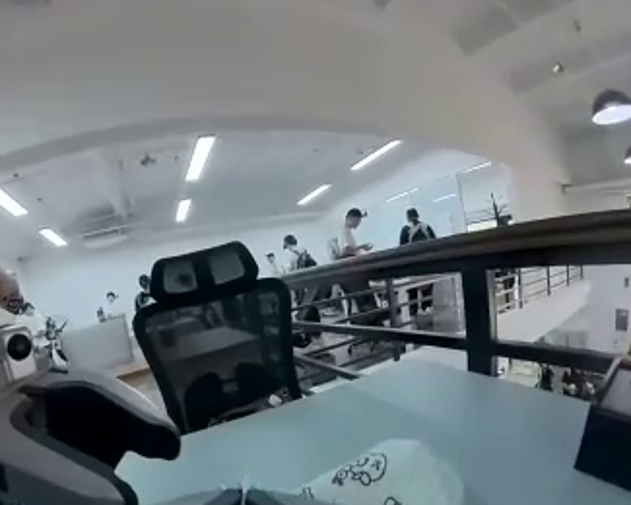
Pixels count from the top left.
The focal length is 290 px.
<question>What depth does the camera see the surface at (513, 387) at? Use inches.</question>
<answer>That's 17.2 inches.</answer>
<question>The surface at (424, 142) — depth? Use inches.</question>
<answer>It's about 132.6 inches away.</answer>
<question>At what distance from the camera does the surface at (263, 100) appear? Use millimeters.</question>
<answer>Approximately 2281 millimeters.</answer>
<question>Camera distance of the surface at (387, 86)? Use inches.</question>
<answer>It's 122.5 inches away.</answer>
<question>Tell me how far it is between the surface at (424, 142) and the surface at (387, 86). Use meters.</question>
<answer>Best guess: 0.704 meters.</answer>
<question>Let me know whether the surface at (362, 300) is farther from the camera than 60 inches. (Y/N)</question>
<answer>Y</answer>
